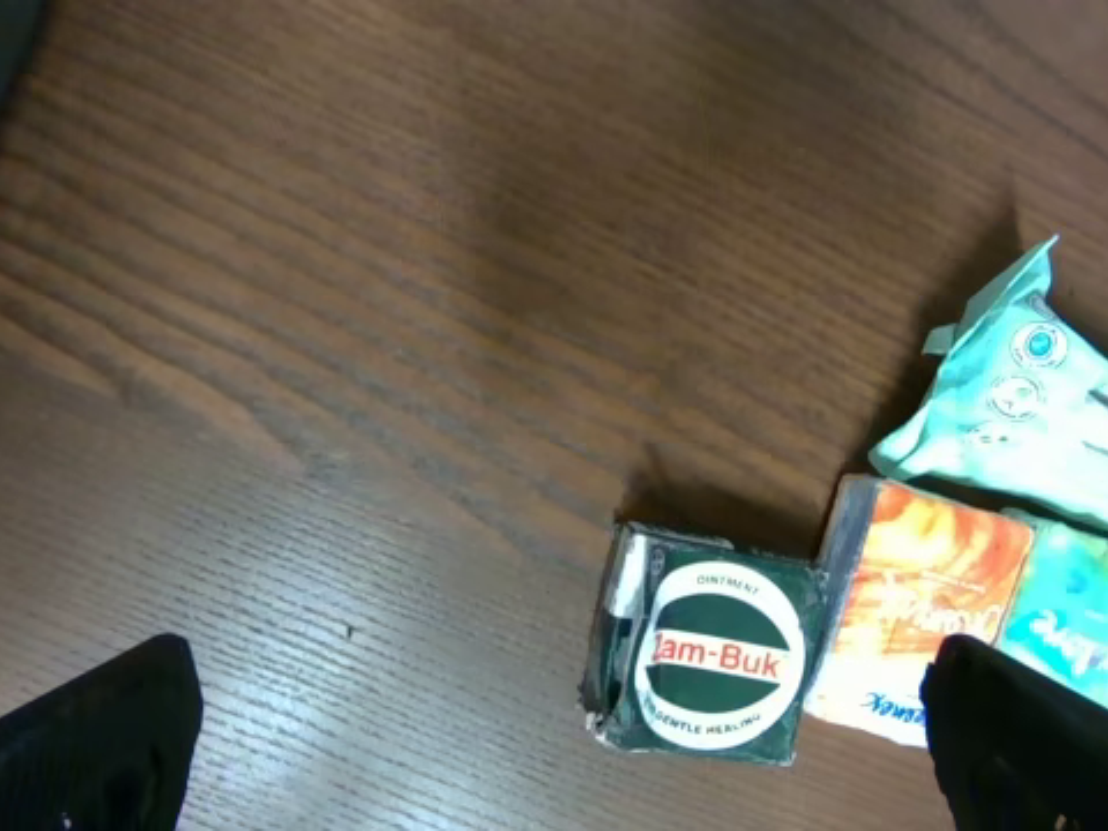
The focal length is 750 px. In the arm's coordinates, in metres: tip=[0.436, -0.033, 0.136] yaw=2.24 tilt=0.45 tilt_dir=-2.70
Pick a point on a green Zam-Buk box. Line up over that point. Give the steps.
Green Zam-Buk box: pixel (712, 631)
Where the gripper would land: (502, 514)
Error right in the picture ≈ 0.059 m
Error up in the picture ≈ -0.029 m
Picture right, in the arm's axes = (cos(yaw), sin(yaw)) = (cos(2.24), sin(2.24)) = (-0.620, 0.784)
Picture up, in the arm's axes = (-sin(yaw), cos(yaw)) = (-0.784, -0.620)
Move = error right · picture right + error up · picture up = 0.059 · (-0.620, 0.784) + (-0.029) · (-0.784, -0.620) = (-0.014, 0.064) m
Goal = tip + move = (0.436, -0.033) + (-0.014, 0.064) = (0.422, 0.031) m
Distance to move = √((-0.014)² + 0.064²) = 0.066 m
Already lined up (within 0.02 m)? 0.066 ≥ 0.02, so no
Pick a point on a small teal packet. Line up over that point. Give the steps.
Small teal packet: pixel (1039, 425)
Where the gripper would land: (502, 514)
Error right in the picture ≈ 0.151 m
Error up in the picture ≈ 0.031 m
Picture right, in the arm's axes = (cos(yaw), sin(yaw)) = (cos(2.24), sin(2.24)) = (-0.620, 0.784)
Picture up, in the arm's axes = (-sin(yaw), cos(yaw)) = (-0.784, -0.620)
Move = error right · picture right + error up · picture up = 0.151 · (-0.620, 0.784) + 0.031 · (-0.784, -0.620) = (-0.118, 0.099) m
Goal = tip + move = (0.436, -0.033) + (-0.118, 0.099) = (0.318, 0.066) m
Distance to move = √((-0.118)² + 0.099²) = 0.154 m
Already lined up (within 0.02 m)? 0.154 ≥ 0.02, so no
